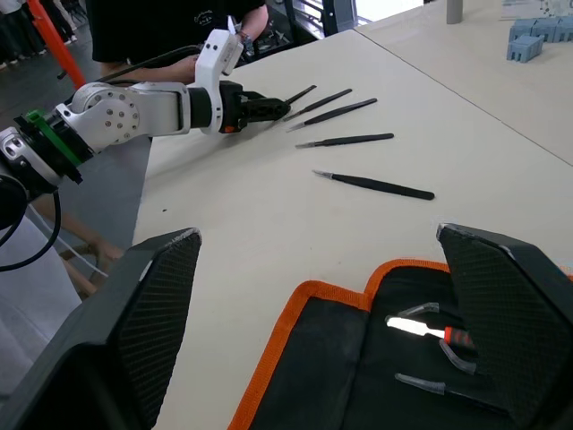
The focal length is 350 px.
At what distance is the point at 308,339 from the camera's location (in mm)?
224

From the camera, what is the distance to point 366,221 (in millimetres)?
296

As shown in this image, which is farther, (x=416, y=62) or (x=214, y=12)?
(x=214, y=12)

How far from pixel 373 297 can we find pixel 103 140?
300 mm

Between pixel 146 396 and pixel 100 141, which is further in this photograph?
pixel 100 141

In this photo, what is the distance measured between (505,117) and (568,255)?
0.577ft

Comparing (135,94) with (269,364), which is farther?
(135,94)

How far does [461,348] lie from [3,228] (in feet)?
1.245

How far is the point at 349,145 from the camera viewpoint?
385mm

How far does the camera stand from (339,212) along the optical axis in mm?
312

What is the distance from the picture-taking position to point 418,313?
0.221m

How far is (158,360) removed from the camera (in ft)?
0.235

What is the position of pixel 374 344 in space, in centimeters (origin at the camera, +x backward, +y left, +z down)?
(-21.4, -5.5, 8.2)

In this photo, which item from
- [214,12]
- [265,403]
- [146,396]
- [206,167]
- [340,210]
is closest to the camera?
[146,396]

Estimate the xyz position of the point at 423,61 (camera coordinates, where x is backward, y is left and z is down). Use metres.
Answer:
(-0.486, -0.194, -0.212)

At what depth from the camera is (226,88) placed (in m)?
0.415

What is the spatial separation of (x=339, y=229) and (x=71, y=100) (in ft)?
0.977

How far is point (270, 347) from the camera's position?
0.740 ft

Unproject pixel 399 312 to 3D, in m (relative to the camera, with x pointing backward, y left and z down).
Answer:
(-0.225, -0.074, 0.065)

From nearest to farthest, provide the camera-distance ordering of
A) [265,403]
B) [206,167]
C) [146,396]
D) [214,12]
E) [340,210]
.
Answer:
[146,396] → [265,403] → [340,210] → [206,167] → [214,12]

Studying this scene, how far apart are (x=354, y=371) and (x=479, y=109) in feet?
1.011

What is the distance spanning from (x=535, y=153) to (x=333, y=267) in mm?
205

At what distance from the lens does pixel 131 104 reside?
35.5 centimetres
